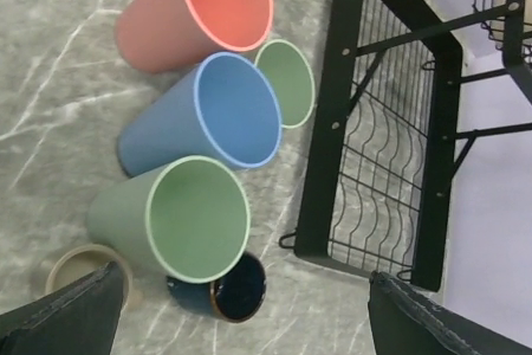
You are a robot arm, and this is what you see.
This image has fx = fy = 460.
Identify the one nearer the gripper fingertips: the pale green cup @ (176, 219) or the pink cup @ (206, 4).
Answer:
the pale green cup
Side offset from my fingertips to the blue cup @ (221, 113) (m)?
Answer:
left: 0.033 m
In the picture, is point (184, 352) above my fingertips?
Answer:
no
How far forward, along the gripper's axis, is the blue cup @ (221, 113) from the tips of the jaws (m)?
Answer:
0.241 m
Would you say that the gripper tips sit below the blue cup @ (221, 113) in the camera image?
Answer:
yes
